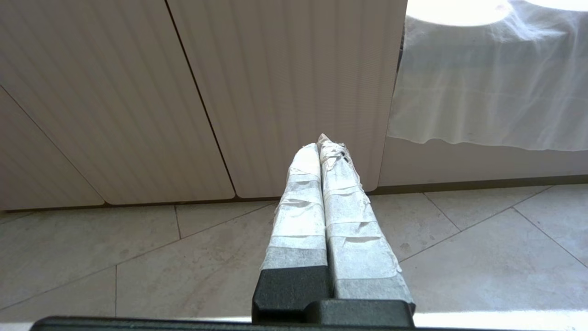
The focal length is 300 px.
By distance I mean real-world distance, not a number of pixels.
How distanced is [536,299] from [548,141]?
0.38m

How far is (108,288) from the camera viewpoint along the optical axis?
77.8 centimetres

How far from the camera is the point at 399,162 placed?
79.2cm

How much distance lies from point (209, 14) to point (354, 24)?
10.28 inches

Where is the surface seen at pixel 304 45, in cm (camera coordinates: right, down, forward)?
(1.5, -23.1, 56.2)

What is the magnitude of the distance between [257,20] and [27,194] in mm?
903

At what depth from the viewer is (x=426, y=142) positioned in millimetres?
738

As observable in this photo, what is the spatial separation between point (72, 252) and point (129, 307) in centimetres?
28.9

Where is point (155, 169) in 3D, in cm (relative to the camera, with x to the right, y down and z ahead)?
(-39.0, 1.0, 80.8)

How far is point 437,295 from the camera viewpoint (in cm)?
68.3

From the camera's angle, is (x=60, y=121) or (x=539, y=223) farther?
(x=539, y=223)

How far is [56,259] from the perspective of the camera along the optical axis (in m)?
0.85

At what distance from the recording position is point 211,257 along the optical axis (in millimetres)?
817

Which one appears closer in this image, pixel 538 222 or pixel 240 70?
pixel 240 70

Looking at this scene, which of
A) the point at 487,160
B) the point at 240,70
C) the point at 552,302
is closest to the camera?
the point at 240,70

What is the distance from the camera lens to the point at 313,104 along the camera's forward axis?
65.4cm

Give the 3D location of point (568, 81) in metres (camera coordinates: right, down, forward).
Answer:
(0.577, -0.181, 0.620)

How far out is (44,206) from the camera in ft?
3.05

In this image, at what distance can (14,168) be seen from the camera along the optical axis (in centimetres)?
80.2

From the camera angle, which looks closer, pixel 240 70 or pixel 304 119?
pixel 240 70

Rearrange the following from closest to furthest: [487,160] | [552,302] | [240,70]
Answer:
[240,70] < [552,302] < [487,160]

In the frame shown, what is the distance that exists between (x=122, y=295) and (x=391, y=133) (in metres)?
0.80

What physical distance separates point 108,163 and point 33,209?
0.47m
